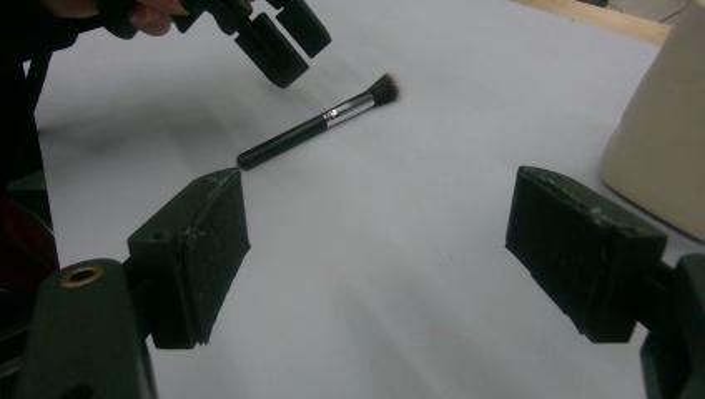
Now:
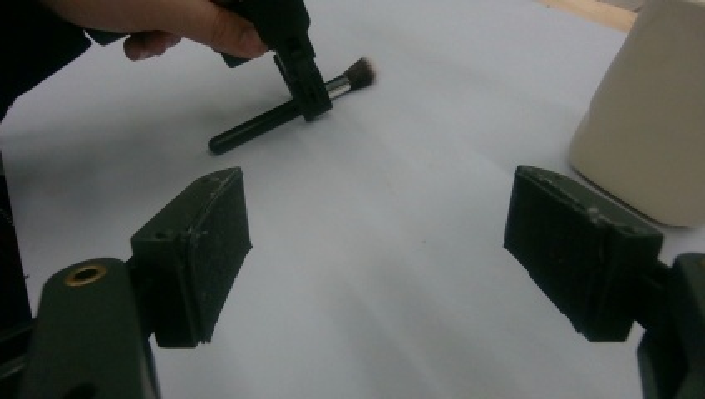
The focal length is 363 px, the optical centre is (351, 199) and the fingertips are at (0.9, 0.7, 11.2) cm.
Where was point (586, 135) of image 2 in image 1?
[618, 150]
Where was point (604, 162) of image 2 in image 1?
[638, 177]
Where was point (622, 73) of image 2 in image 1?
[657, 88]
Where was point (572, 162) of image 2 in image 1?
[604, 177]
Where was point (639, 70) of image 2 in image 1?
[675, 84]
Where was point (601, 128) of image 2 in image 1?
[634, 143]
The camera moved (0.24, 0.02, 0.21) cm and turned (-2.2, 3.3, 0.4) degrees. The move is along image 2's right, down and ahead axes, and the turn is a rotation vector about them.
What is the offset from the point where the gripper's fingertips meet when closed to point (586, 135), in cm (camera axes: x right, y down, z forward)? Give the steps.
In image 1: (618, 150)
Lens distortion: small
Without the rotation = (618, 150) rotated by (2.2, -3.3, -0.4) degrees = (588, 136)
Shift in x = 588 − 586 = 2 px, too small to triangulate
Estimated depth ≈ 20.8 cm
Right of the camera = (x − centre x) × depth / focal length = (586 − 351) × 20.8 / 363 = 13.5 cm
Down from the camera = (y − centre y) × depth / focal length = (135 − 199) × 20.8 / 363 = -3.7 cm
Offset = (right, down, depth) − fingertips = (13.5, -3.7, 20.8) − (0.9, 0.7, 11.2) = (12.6, -4.4, 9.6) cm
If I closed now, would that point be between the fingertips? no
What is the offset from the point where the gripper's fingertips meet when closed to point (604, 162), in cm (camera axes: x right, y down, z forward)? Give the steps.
In image 1: (638, 177)
Lens distortion: small
Without the rotation = (638, 177) rotated by (2.2, -3.3, -0.4) degrees = (606, 162)
Shift in x = 606 − 604 = 2 px, too small to triangulate
Estimated depth ≈ 20.1 cm
Right of the camera = (x − centre x) × depth / focal length = (604 − 351) × 20.1 / 363 = 14.0 cm
Down from the camera = (y − centre y) × depth / focal length = (162 − 199) × 20.1 / 363 = -2.0 cm
Offset = (right, down, depth) − fingertips = (14.0, -2.0, 20.1) − (0.9, 0.7, 11.2) = (13.1, -2.7, 8.9) cm
If I closed now, would that point be between the fingertips? no
